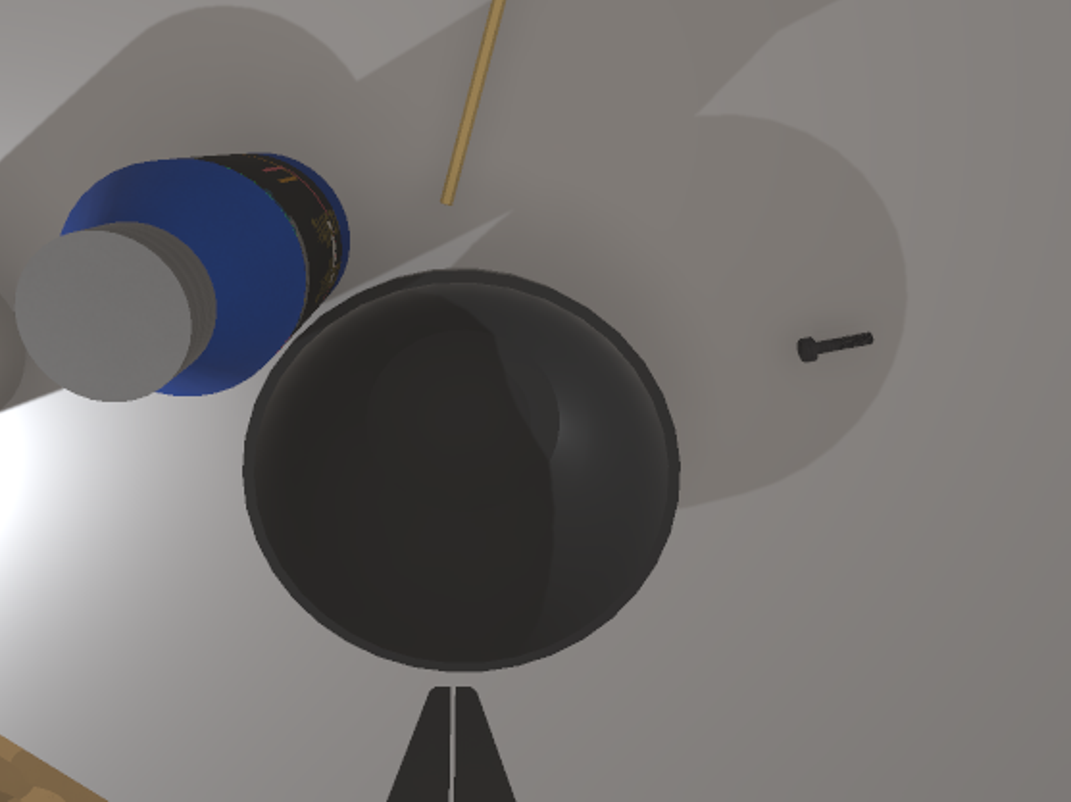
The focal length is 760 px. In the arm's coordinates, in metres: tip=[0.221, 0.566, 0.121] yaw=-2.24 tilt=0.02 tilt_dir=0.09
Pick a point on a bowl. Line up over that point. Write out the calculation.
Bowl: pixel (460, 470)
Going straight down, the gripper lands at: (462, 455)
Gap right in the picture ≈ -0.001 m
Gap up in the picture ≈ -0.006 m
Picture right, in the arm's axes = (cos(yaw), sin(yaw)) = (cos(-2.24), sin(-2.24)) = (-0.620, -0.784)
Picture up, in the arm's axes = (-sin(yaw), cos(yaw)) = (0.784, -0.620)
Move = gap right · picture right + gap up · picture up = -0.001 · (-0.620, -0.784) + (-0.006) · (0.784, -0.620) = (-0.004, 0.005) m
Target = tip + move = (0.221, 0.566) + (-0.004, 0.005) = (0.217, 0.571) m
Length of the move = √((-0.004)² + 0.005²) = 0.006 m
Already lined up (within 0.02 m)? 0.006 < 0.02, so yes
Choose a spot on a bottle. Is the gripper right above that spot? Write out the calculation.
Bottle: pixel (181, 275)
Going straight down, the gripper lands at: (462, 455)
Gap right in the picture ≈ -0.048 m
Gap up in the picture ≈ 0.075 m
Picture right, in the arm's axes = (cos(yaw), sin(yaw)) = (cos(-2.24), sin(-2.24)) = (-0.620, -0.784)
Picture up, in the arm's axes = (-sin(yaw), cos(yaw)) = (0.784, -0.620)
Move = gap right · picture right + gap up · picture up = -0.048 · (-0.620, -0.784) + 0.075 · (0.784, -0.620) = (0.089, -0.009) m
Target = tip + move = (0.221, 0.566) + (0.089, -0.009) = (0.310, 0.557) m
Length of the move = √(0.089² + (-0.009)²) = 0.089 m
Lined up (within 0.02 m)? 0.089 ≥ 0.02, so no
